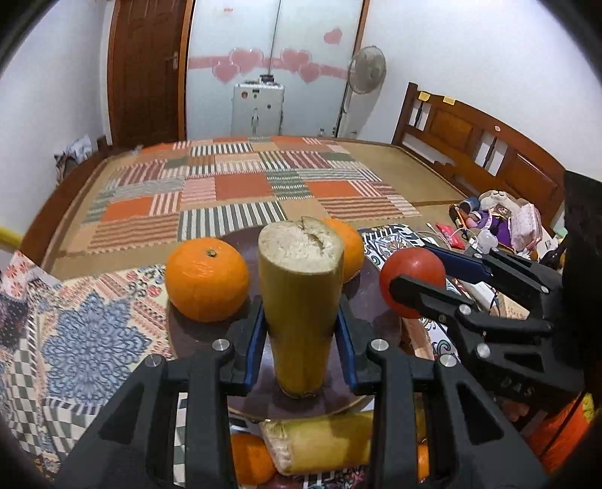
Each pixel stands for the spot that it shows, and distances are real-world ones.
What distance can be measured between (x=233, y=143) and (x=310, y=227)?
1100mm

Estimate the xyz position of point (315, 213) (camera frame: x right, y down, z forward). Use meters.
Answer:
(0.041, -0.083, 0.661)

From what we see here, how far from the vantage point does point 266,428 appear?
0.09 m

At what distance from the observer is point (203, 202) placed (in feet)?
2.07

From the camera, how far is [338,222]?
8.26 inches

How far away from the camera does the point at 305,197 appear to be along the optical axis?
72.1 cm

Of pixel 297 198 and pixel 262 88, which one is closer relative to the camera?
pixel 297 198

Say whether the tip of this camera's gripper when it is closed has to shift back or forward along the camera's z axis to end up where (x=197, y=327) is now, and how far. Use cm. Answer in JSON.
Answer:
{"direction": "forward", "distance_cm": 2.9}

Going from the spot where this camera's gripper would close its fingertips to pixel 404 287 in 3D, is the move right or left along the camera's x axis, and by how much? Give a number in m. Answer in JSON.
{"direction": "right", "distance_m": 0.059}

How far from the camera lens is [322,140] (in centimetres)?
125.4

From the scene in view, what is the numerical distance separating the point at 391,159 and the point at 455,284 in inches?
45.72

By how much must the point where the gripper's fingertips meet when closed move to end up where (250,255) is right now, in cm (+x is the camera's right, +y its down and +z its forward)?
(-5.1, -2.1, 9.7)

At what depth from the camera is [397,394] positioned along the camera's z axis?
52mm

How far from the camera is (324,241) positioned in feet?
0.28

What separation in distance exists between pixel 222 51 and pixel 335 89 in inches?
42.81

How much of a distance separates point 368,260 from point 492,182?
48.24 inches

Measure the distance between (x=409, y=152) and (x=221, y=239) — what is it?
162.0 cm

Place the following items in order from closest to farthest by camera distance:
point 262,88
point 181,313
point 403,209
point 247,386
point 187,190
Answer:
1. point 247,386
2. point 181,313
3. point 187,190
4. point 403,209
5. point 262,88

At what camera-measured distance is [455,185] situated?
1132 mm

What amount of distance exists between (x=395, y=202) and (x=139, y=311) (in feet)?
2.77

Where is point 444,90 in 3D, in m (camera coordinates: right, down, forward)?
(0.908, -0.967, 1.020)

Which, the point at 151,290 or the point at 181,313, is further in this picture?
the point at 151,290

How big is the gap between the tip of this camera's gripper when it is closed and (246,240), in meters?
0.12

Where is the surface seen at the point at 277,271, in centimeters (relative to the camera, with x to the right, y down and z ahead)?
(-0.8, 0.9, 7.6)

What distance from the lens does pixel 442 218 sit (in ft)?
2.61

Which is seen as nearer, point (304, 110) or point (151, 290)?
point (151, 290)

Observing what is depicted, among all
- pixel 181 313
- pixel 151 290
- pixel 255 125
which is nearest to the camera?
pixel 181 313
